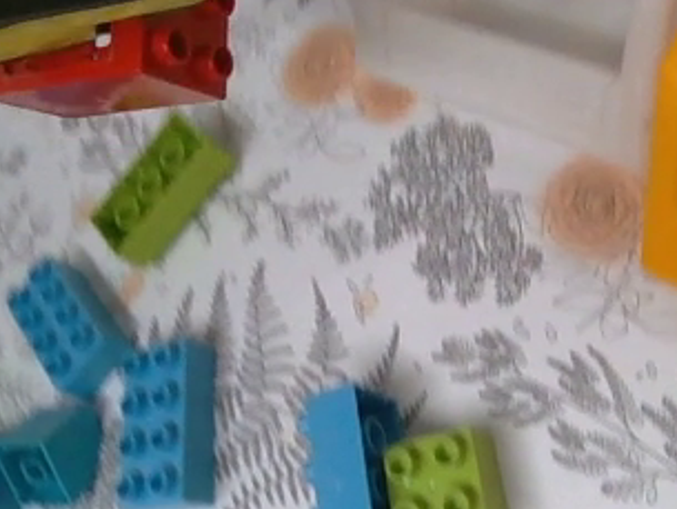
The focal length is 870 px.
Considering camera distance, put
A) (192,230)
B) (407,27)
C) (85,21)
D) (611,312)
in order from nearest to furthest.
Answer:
(85,21)
(611,312)
(407,27)
(192,230)

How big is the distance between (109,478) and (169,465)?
2.09 inches

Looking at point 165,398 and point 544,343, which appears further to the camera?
point 165,398

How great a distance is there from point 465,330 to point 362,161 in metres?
0.087

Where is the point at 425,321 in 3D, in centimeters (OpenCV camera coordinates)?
(3.1, 2.4, 31.1)

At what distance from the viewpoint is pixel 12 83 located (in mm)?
206

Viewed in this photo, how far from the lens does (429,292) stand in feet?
1.029

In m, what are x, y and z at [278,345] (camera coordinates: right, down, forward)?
(-0.023, 0.036, 0.342)

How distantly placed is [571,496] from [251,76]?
0.236 metres

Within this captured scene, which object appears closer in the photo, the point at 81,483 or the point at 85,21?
the point at 85,21

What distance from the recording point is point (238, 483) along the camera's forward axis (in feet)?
1.080

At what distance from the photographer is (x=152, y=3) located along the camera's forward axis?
17.8 cm

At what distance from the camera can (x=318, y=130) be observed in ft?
1.207

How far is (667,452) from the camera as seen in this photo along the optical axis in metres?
0.254

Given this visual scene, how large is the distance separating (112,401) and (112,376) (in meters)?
0.011

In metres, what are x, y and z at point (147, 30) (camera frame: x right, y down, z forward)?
(-0.042, -0.050, 0.193)

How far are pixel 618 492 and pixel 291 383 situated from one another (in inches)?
5.02

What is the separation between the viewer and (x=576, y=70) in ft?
0.854

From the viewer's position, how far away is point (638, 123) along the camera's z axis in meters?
0.248

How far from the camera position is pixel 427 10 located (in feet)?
1.070

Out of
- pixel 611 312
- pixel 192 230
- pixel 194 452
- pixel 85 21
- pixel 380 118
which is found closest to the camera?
pixel 85 21

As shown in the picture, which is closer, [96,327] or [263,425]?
[263,425]

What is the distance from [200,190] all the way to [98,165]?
0.085 metres
